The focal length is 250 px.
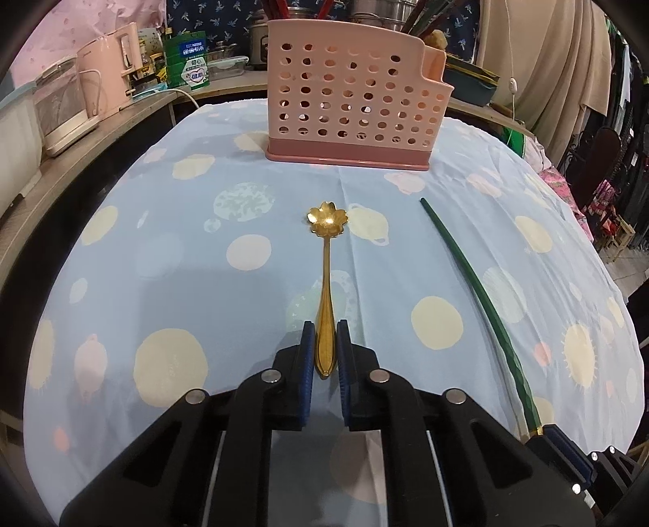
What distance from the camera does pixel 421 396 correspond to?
7.2cm

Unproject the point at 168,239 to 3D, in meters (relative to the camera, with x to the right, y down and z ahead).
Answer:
(-0.117, -0.018, 0.161)

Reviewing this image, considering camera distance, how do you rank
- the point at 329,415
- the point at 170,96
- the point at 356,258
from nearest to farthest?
the point at 329,415, the point at 356,258, the point at 170,96

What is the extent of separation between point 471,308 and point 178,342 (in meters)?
0.179

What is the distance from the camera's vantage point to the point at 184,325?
0.123 metres

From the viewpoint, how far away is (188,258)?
0.151m

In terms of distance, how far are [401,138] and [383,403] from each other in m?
0.241

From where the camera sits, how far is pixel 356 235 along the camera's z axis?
17.5cm

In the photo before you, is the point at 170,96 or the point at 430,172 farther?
the point at 170,96

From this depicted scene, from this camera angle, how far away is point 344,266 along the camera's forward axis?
15.7 cm

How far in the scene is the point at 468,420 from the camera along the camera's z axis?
53 millimetres

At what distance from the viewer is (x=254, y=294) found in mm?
140

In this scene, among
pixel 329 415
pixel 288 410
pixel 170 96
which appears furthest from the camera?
pixel 170 96

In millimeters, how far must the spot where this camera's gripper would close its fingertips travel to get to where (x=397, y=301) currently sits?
47

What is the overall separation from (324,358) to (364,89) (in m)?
0.216

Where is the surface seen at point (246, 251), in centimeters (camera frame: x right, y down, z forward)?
(-5.2, -0.8, 15.9)

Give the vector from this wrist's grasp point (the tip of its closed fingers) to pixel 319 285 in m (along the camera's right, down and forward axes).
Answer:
(-0.003, -0.021, 0.017)

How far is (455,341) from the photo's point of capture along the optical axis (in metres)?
0.128

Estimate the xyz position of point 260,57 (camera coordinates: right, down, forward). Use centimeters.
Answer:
(-22.3, -70.5, 61.7)

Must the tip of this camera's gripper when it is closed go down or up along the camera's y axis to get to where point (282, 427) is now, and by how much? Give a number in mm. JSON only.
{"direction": "down", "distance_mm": 17}

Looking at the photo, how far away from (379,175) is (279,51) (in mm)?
152

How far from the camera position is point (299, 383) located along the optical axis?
7.8cm

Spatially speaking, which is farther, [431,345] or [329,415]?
[431,345]

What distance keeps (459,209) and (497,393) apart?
0.162 meters

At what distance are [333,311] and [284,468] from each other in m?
0.089

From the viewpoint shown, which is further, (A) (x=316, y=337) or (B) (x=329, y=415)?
(A) (x=316, y=337)

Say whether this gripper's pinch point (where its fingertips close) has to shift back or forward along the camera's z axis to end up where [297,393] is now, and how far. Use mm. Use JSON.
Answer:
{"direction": "back", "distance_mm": 56}
